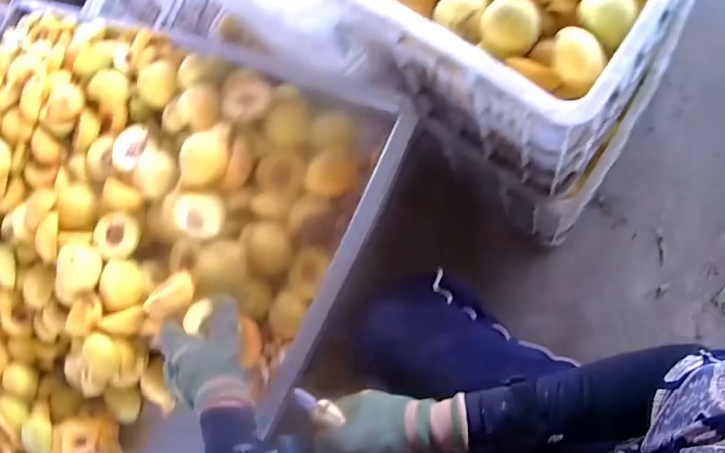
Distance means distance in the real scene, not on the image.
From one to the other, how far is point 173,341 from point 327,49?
1.516 feet

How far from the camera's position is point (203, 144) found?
0.559 meters

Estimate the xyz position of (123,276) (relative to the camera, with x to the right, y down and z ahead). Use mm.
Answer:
(-296, 72, 561)

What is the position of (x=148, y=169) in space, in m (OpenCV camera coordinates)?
(-0.268, -0.065, 0.570)

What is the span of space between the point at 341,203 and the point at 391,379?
0.212m

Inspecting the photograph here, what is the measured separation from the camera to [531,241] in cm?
87.5

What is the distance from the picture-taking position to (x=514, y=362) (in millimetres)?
471

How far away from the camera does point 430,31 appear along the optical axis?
0.451m

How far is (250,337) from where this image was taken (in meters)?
0.527

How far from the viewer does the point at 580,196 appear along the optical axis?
0.620 m

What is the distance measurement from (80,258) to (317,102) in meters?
0.362

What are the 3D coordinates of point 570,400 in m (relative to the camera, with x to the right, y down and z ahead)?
(0.162, 0.143, 0.346)

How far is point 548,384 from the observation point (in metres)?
0.367

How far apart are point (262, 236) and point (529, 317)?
0.542 m

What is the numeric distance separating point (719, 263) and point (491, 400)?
69.7 cm

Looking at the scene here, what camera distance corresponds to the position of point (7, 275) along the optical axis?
22.96 inches

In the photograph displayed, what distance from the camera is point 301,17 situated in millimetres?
610
